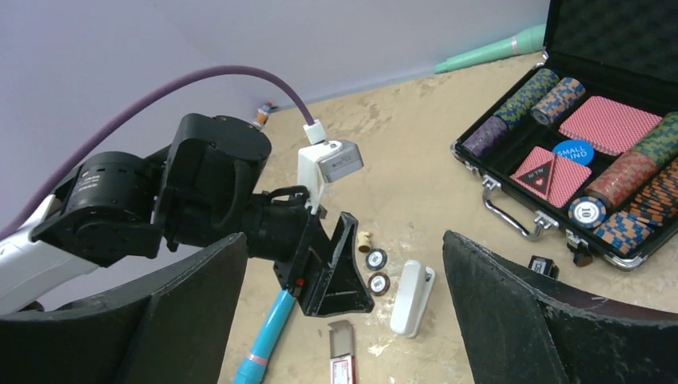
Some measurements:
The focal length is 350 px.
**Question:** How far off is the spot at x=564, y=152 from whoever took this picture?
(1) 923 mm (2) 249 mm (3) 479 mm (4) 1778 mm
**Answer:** 3

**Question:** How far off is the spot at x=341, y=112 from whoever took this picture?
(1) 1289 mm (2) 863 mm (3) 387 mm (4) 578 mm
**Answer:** 2

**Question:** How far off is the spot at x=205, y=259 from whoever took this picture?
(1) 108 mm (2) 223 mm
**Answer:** 1

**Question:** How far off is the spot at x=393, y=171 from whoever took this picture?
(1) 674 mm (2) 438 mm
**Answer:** 1

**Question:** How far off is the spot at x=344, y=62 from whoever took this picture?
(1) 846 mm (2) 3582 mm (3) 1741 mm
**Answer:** 1

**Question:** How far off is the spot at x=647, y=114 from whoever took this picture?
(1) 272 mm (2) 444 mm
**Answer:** 2

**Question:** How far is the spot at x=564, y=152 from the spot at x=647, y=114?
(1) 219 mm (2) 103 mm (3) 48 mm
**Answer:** 2

